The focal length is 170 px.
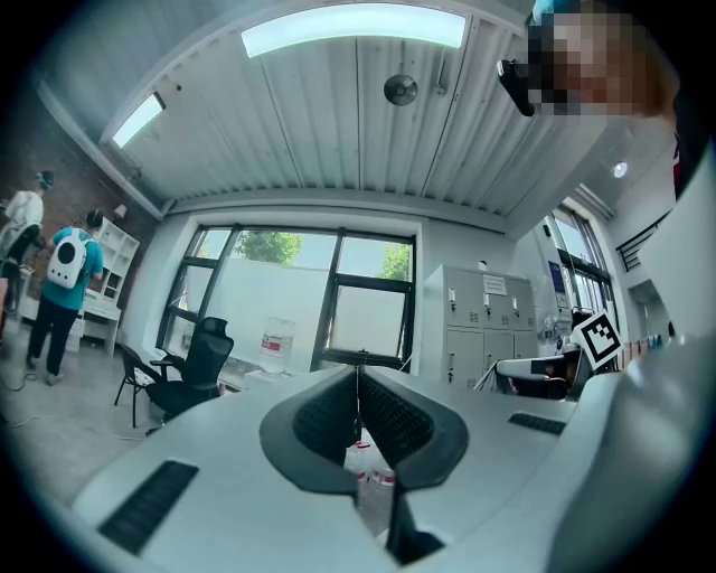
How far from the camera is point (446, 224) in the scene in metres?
2.009

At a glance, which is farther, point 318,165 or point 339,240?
point 339,240

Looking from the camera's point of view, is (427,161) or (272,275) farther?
(272,275)

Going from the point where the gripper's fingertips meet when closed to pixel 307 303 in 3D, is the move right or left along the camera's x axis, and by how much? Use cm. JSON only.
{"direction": "left", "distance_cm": 65.0}

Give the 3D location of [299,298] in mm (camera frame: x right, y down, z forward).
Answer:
(-755, 165, 2100)

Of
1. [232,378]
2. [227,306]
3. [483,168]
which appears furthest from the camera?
[227,306]

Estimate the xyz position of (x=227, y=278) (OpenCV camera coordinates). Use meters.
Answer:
(-2.008, -0.114, 2.232)

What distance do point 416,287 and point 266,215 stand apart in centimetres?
232.0

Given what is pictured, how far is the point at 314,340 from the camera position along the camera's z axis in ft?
5.770

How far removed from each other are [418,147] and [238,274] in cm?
286.7

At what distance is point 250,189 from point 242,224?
0.640m

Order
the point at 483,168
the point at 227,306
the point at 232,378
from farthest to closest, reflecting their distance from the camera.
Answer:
the point at 227,306
the point at 232,378
the point at 483,168

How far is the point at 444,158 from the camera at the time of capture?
4.812 feet

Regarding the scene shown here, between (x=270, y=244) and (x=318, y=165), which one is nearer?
(x=318, y=165)

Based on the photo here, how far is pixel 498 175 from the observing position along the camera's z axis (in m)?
1.431

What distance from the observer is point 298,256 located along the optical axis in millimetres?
2296

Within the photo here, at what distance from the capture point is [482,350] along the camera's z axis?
41.25 inches

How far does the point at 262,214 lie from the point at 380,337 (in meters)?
2.399

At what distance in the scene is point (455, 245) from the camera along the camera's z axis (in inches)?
75.17

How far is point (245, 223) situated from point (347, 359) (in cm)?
267.5

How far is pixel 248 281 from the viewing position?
2203mm

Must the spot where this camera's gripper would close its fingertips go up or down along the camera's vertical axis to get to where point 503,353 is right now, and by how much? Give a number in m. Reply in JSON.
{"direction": "down", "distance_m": 0.477}

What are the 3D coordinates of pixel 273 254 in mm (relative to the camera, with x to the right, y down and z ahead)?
(-1249, -457, 2329)

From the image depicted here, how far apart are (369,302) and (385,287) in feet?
0.905

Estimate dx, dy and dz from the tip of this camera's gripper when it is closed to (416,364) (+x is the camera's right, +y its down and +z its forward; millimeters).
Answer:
(555, 706, 1383)

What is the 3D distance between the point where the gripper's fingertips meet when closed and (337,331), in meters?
1.978

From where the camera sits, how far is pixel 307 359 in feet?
6.103
